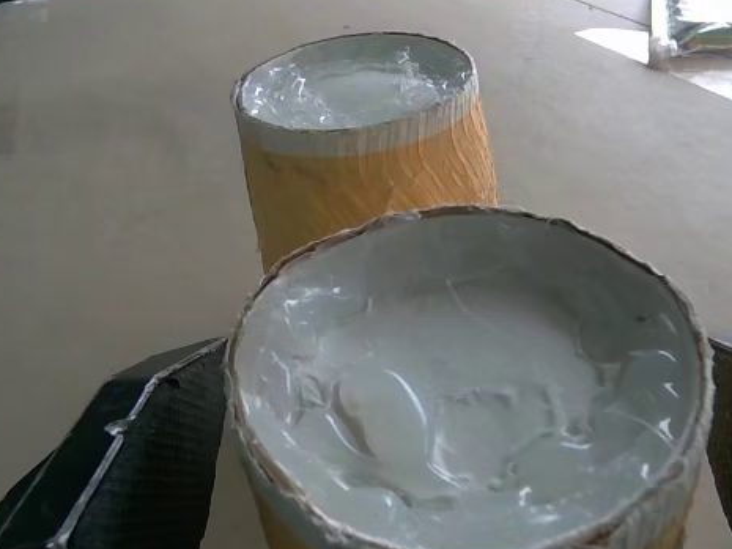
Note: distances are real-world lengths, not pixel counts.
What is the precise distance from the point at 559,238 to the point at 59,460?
62mm

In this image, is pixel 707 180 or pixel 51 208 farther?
pixel 51 208

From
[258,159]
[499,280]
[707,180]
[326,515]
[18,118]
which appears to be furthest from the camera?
[18,118]

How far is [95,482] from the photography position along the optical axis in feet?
0.203

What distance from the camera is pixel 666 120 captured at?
24.9 centimetres

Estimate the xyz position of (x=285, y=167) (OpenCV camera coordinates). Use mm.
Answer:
(-15, -20, 117)

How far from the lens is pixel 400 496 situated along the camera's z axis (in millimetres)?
56

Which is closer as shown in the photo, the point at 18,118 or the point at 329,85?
the point at 329,85

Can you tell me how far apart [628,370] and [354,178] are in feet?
0.207

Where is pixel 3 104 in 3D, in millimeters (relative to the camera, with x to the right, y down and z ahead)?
(-218, -103, 383)

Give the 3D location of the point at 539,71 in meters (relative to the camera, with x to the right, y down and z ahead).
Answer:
(0.086, -0.101, 0.304)

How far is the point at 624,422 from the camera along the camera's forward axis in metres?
0.061

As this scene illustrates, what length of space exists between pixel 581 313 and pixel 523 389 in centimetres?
1.3

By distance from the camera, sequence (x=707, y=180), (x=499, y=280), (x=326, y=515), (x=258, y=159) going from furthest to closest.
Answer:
(x=707, y=180) > (x=258, y=159) > (x=499, y=280) > (x=326, y=515)

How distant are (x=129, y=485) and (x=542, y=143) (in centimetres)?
22.0

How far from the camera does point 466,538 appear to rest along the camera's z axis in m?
0.051

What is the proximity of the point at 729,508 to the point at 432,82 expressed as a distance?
9.1 centimetres

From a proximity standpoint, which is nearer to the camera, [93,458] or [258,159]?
[93,458]

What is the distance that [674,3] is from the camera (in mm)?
323

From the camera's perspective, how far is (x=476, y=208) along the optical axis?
0.081m

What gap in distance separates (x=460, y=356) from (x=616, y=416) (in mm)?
17

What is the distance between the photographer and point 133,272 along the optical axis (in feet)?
0.733

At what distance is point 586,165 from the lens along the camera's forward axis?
0.232 m
